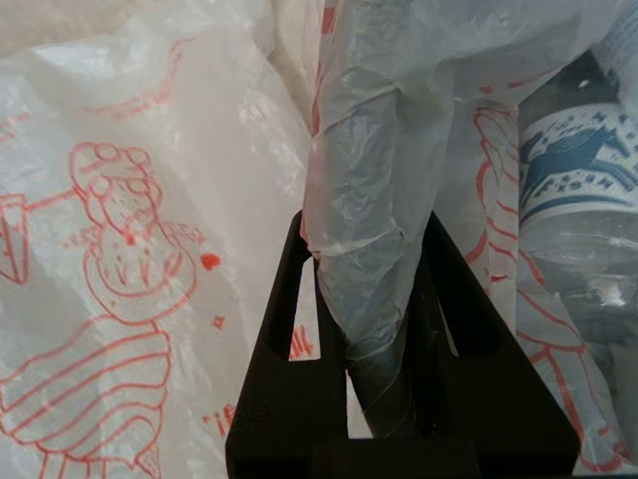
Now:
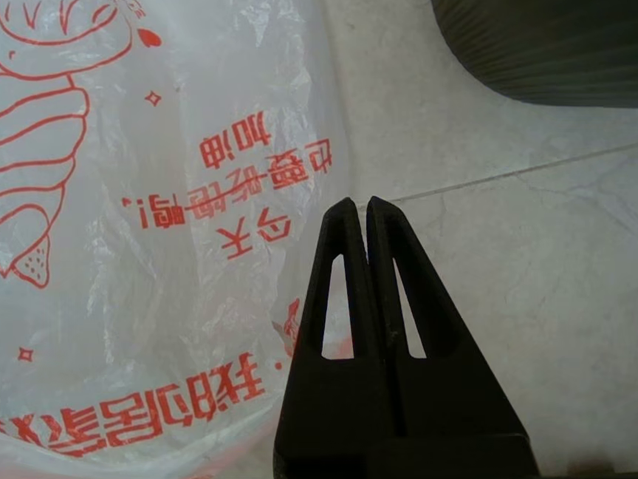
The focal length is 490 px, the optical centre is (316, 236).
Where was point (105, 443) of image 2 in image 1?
out of view
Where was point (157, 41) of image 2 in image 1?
[217, 261]
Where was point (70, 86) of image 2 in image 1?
[154, 329]
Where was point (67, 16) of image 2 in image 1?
[146, 273]
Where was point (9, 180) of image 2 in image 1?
[126, 396]
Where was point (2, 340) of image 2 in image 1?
out of view
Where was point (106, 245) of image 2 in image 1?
[196, 455]
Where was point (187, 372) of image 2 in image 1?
out of view
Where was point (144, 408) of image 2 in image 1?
out of view
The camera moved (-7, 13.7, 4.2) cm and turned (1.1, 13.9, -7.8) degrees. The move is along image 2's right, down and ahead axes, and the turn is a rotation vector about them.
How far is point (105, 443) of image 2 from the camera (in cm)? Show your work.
Same point in image 1: out of view, so can't triangulate
Depth ≈ 26.8 cm
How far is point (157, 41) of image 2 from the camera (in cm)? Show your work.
Same point in image 1: (217, 261)
Lens distortion: small
Without the rotation = (217, 261) rotated by (-1.1, -13.9, 7.8) degrees = (81, 250)
Disparity in y = 250 - 41 = 209 px
Pixels from centre = 250 - 236 = 14 px
Depth = (focal length · move down - pixels from centre · move ahead) / disparity = (490 · 13.7 - 14 · 4.2) / 209 = (6713 - 58.8) / 209 = 6654.2 / 209 = 31.8 cm
